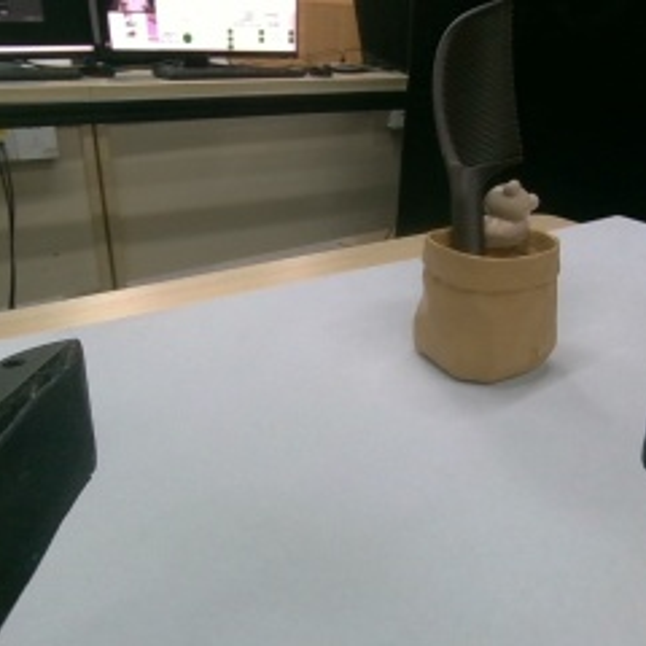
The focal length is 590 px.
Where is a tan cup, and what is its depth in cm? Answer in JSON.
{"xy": [485, 310], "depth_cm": 31.4}
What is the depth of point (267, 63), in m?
1.774
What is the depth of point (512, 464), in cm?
27.6
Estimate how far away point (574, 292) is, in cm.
46.4
